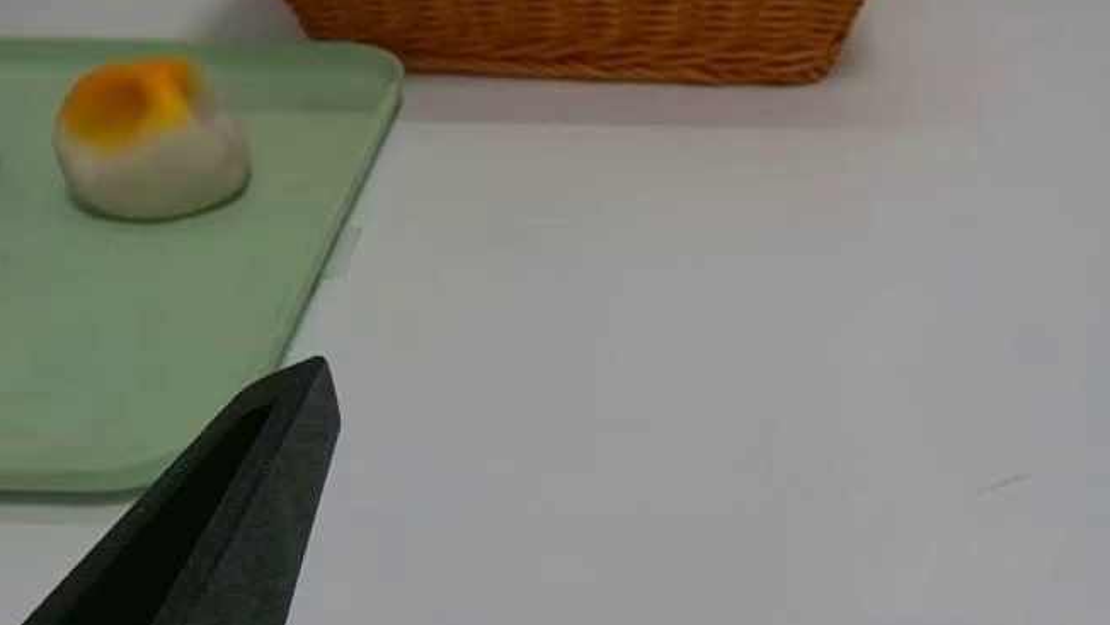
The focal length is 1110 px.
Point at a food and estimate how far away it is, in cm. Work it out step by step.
Position in the image: (147, 131)
Edges: (57, 151), (241, 128)
Size in pixels = √((241 − 57)² + (151 − 128)²) = 185 px
Real size ≈ 5.9 cm
Distance from the camera = focal length × real size ÷ size in pixels = 1110 × 5.9 ÷ 185 = 35.4 cm
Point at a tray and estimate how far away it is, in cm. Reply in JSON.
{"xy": [125, 319], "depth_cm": 33.1}
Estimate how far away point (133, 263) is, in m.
0.354
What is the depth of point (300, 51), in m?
0.465
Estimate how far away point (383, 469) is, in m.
0.286
